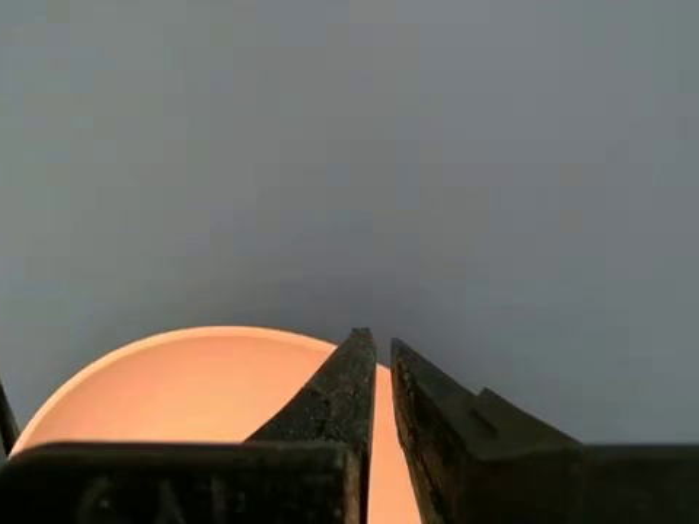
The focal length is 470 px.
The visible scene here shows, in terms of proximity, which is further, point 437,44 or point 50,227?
point 50,227

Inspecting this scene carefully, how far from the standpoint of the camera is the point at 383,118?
0.154 m

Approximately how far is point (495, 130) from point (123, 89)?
129 mm

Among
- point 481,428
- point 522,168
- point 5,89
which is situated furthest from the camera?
point 5,89

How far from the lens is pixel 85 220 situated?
172mm

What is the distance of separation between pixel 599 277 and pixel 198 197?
5.26 inches

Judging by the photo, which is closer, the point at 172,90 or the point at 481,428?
the point at 481,428

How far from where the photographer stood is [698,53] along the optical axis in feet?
0.459

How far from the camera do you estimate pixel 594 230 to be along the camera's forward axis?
147mm

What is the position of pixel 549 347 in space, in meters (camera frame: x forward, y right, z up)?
(0.151, 0.063, -0.027)

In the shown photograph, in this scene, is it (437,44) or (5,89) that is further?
(5,89)

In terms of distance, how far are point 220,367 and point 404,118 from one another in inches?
4.02

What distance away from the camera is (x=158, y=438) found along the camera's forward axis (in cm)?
16.8

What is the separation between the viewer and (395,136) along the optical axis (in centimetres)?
15.4

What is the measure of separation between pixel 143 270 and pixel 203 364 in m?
0.043

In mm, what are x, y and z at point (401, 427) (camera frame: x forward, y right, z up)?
(93, 10, -32)

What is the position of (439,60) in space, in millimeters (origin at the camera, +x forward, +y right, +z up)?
(150, 28, 64)

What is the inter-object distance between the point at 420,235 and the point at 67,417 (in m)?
0.131

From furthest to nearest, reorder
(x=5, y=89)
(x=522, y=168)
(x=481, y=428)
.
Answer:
(x=5, y=89) > (x=522, y=168) > (x=481, y=428)

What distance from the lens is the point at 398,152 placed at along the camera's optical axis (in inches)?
6.07

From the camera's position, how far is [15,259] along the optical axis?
17.6 cm

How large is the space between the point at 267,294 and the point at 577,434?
4.33 inches

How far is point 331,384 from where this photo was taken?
0.247 ft
